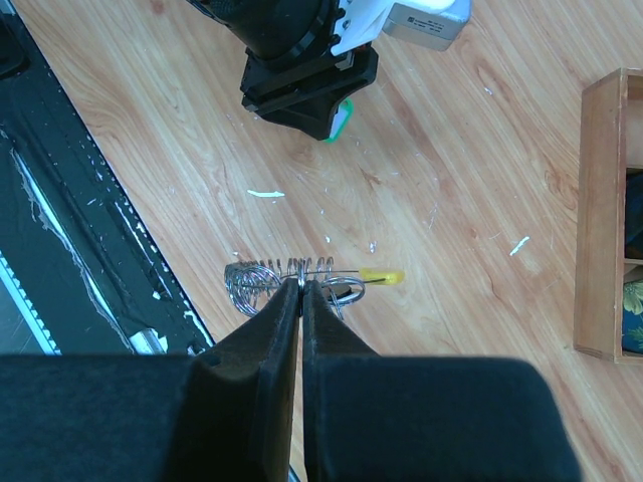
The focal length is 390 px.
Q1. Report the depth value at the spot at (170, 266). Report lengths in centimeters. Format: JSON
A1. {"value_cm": 36}

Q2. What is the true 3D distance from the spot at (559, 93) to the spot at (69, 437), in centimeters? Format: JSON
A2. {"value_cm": 47}

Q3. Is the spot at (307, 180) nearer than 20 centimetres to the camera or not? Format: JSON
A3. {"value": false}

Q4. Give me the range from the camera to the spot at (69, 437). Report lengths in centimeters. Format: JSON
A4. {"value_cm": 3}

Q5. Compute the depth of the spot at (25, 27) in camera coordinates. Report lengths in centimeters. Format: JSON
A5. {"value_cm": 36}

